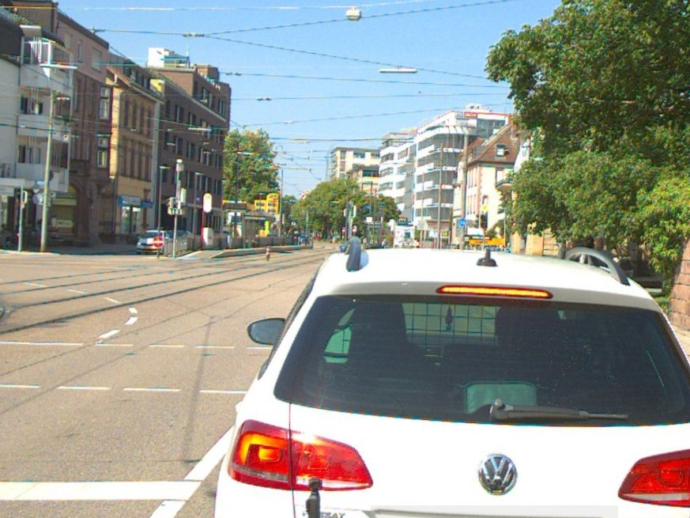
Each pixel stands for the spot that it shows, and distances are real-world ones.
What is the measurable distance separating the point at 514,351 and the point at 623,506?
0.54 m

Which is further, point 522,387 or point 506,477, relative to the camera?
point 522,387

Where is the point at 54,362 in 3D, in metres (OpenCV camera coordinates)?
(-3.27, 1.11, 14.75)

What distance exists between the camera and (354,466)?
3616 millimetres

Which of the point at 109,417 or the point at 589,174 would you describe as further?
the point at 589,174

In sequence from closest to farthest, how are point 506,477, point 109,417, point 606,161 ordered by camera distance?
1. point 506,477
2. point 109,417
3. point 606,161

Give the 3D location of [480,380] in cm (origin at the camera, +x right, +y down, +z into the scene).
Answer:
(39, 33, 365)

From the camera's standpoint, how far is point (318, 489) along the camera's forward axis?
366 cm

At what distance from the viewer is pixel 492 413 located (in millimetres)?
3610

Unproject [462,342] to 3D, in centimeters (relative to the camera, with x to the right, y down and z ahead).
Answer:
(34, 23, 371)

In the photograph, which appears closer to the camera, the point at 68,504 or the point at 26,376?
the point at 68,504

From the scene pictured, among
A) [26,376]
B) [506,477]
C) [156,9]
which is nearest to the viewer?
[506,477]

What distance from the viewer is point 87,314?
23.7 metres

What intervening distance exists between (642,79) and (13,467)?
20152 millimetres

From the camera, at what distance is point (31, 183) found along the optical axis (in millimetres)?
73827

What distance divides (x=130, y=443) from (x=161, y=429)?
1.78 ft

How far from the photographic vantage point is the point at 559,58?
26.0 meters

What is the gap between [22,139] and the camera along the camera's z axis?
77.8 meters

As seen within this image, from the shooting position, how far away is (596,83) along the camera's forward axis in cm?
2516

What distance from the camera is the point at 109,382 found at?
12.8 metres

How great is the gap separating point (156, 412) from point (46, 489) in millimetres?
3168

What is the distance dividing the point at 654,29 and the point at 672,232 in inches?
152

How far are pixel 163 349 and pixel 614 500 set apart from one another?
13280 millimetres
